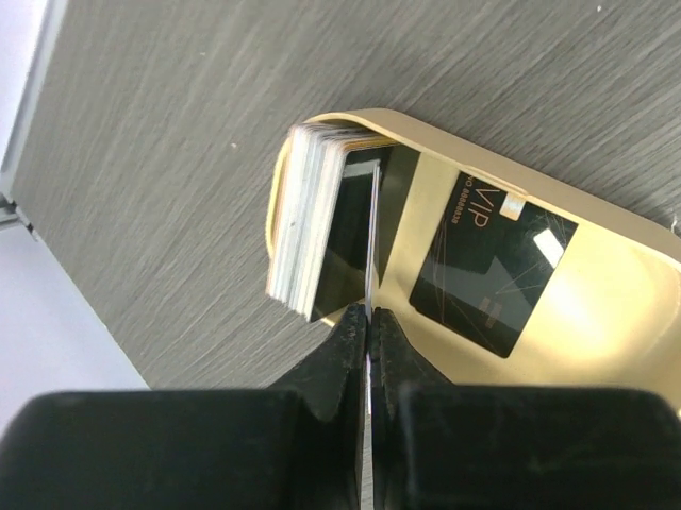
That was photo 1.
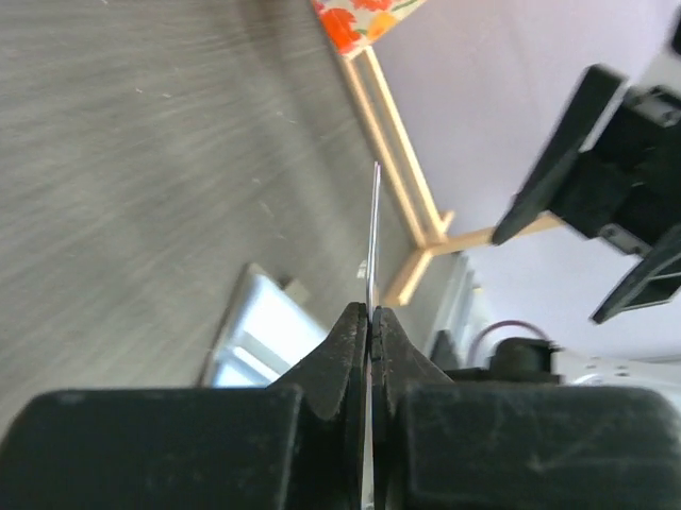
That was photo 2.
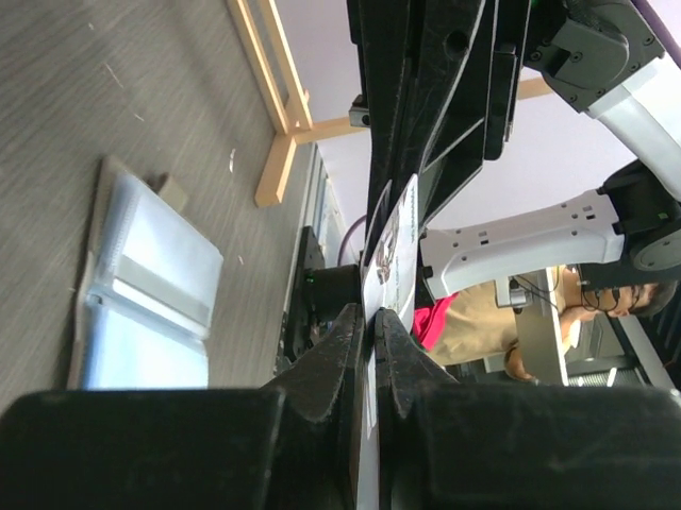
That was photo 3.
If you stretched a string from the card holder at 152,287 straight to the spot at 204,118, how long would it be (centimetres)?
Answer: 17.7
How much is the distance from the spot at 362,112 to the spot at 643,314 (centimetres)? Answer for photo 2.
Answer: 57.6
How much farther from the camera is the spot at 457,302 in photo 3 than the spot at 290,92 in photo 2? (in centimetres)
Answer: 73.0
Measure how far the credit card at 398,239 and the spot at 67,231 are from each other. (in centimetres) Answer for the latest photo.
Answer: 15.5
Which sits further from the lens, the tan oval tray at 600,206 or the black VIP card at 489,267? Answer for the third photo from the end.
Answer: black VIP card
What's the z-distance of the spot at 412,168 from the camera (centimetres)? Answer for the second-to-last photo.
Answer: 56.8
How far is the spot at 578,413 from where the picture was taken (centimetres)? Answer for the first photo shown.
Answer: 3.2
